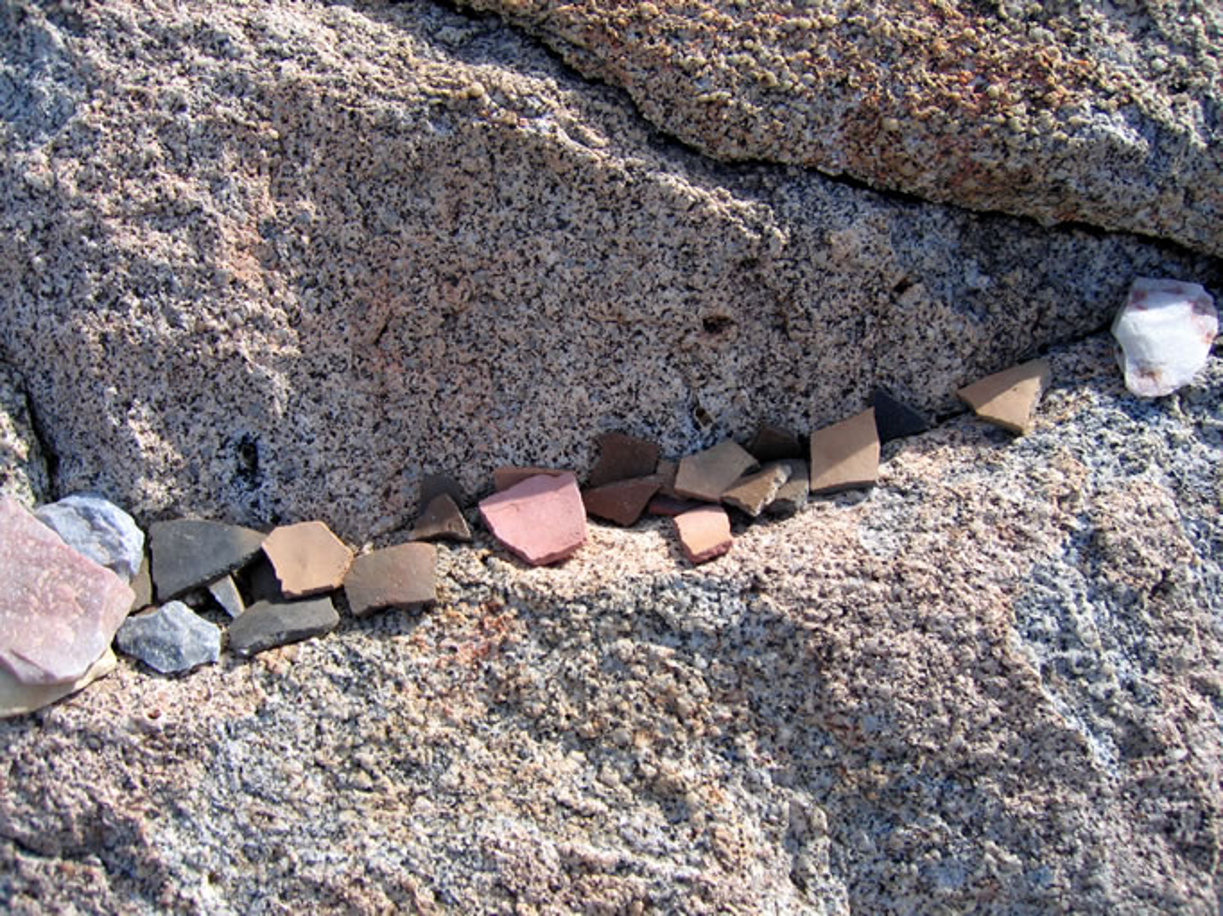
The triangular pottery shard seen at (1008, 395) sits 684 mm from the camera.
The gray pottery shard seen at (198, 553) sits 647 mm from the camera.
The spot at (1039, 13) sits 683 mm from the camera.
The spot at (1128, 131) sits 678 mm from the camera.
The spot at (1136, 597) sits 641 mm from the camera.
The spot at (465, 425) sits 684 mm from the camera.
